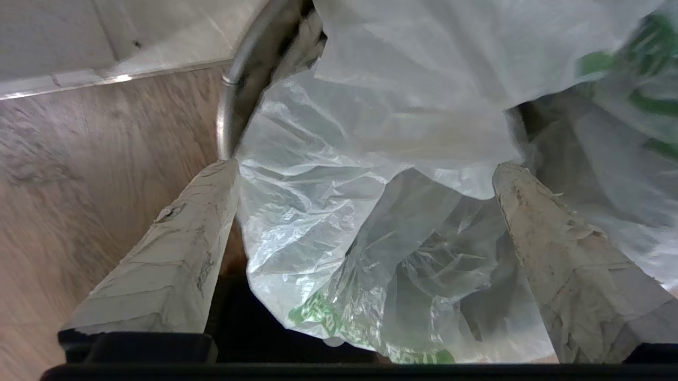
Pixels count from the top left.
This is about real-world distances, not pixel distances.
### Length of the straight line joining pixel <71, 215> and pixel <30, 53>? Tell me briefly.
approx 25.4 cm

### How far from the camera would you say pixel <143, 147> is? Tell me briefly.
Roughly 49.3 cm from the viewpoint.

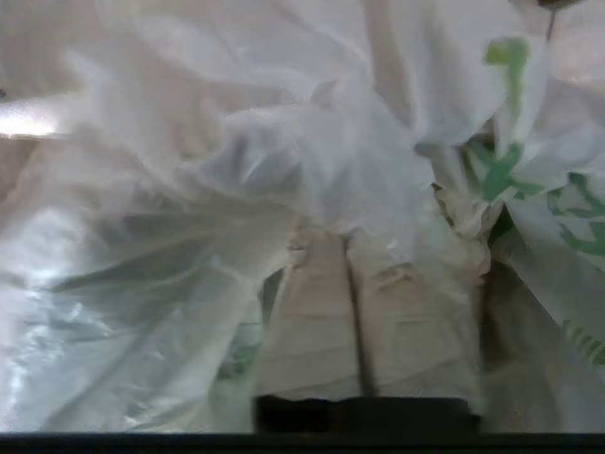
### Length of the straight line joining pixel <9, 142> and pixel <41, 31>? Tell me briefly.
approx 10.7 cm

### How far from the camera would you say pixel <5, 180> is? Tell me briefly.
Roughly 39.5 cm from the viewpoint.

